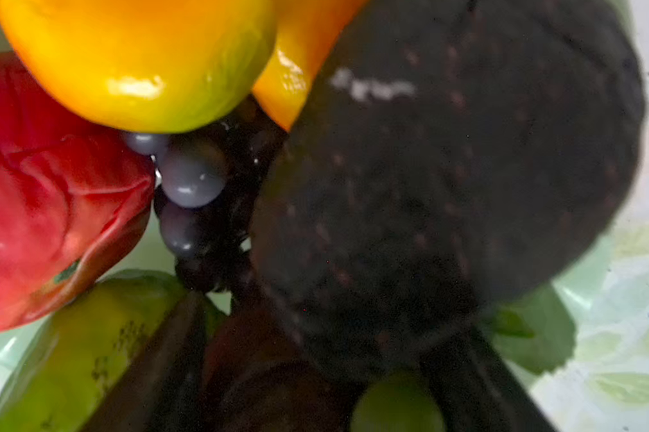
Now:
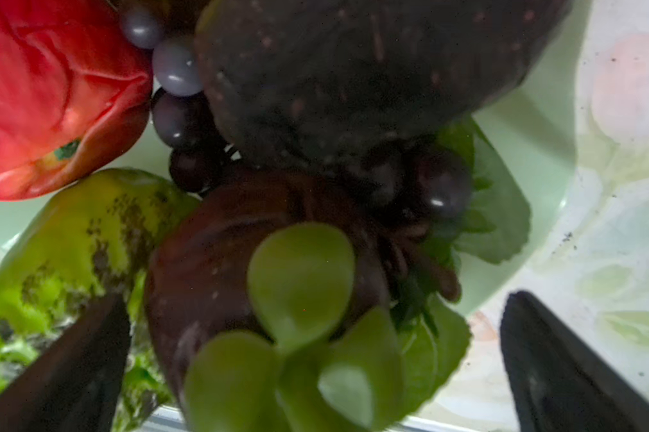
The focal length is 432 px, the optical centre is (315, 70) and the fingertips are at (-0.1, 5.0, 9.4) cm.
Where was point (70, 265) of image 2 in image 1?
[77, 418]
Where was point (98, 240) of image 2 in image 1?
[105, 384]
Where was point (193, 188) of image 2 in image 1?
[202, 287]
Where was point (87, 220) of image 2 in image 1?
[92, 359]
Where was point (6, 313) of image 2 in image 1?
out of view
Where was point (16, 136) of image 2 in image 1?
[12, 276]
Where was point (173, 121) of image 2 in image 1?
[183, 232]
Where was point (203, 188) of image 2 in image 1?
[214, 287]
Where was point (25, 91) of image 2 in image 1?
[22, 227]
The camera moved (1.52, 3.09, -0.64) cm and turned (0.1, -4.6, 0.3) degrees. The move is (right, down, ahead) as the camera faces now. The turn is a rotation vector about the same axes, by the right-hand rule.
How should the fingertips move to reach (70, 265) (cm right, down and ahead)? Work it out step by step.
Same point in image 1: (77, 418)
Lens distortion: small
Without the rotation = (77, 418) rotated by (-0.1, 4.6, -0.3) degrees = (122, 407)
Disparity in y = 407 - 265 = 142 px
Pixels from centre = 407 - 70 = 337 px
Depth = (focal length · move down - pixels from centre · move ahead) / disparity = (432 · 3.09 - 337 · (-0.64)) / 142 = (1334.88 - (-215.68)) / 142 = 1550.56 / 142 = 10.9 cm
Right of the camera ≈ -6.2 cm
Down from the camera ≈ 4.6 cm
From the fingertips = (right, down, depth) - fingertips = (-6.2, 4.6, 10.9) - (-0.1, 5.0, 9.4) = (-6.1, -0.4, 1.5) cm
Between the fingers? no
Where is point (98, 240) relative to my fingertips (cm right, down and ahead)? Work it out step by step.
Same point in image 1: (105, 384)
Lens distortion: small
Without the rotation = (105, 384) rotated by (-0.1, 4.6, -0.3) degrees = (148, 375)
Disparity in y = 375 - 240 = 135 px
Pixels from centre = 375 - 70 = 305 px
Depth = (focal length · move down - pixels from centre · move ahead) / disparity = (432 · 3.09 - 305 · (-0.64)) / 135 = (1334.88 - (-195.2)) / 135 = 1530.08 / 135 = 11.3 cm
Right of the camera ≈ -5.7 cm
Down from the camera ≈ 4.1 cm
From the fingertips = (right, down, depth) - fingertips = (-5.7, 4.1, 11.3) - (-0.1, 5.0, 9.4) = (-5.6, -0.9, 1.9) cm
Between the fingers? no
